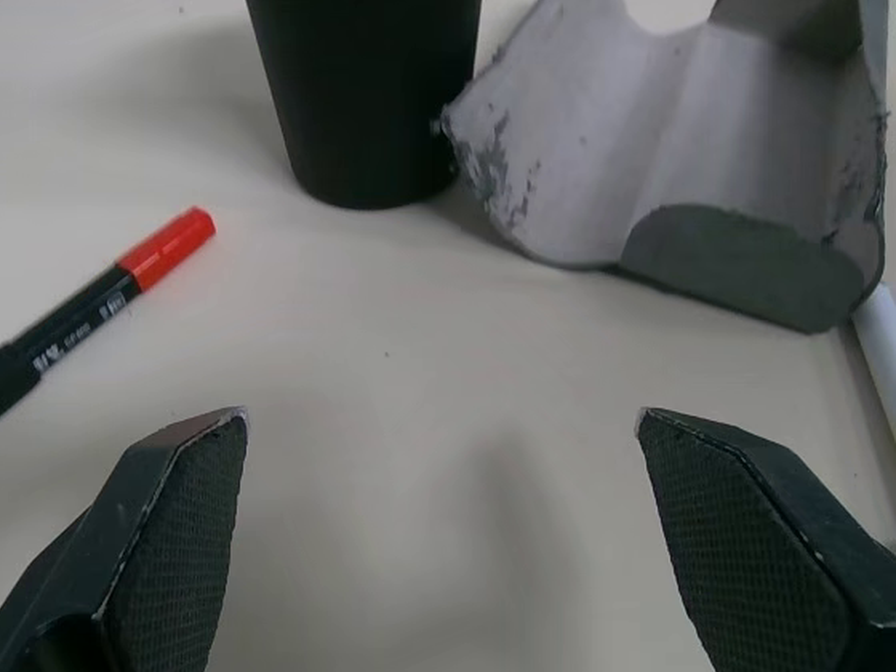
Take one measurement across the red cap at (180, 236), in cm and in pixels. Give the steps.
Actual span ≈ 3.0 cm
Edges: (133, 274), (208, 214)
Apparent span = √((208 - 133)² + (274 - 214)²) = 96 px
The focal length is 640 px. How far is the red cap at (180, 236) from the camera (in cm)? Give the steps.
Distance from the camera = focal length · actual span / apparent span = 640 · 3.0 / 96 = 20.0 cm
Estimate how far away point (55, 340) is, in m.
0.169
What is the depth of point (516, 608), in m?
0.120
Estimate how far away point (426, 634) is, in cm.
11.8
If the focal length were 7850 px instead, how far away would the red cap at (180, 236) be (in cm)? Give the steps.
Distance from the camera = focal length · actual span / apparent span = 7850 · 3.0 / 96 = 245.3 cm
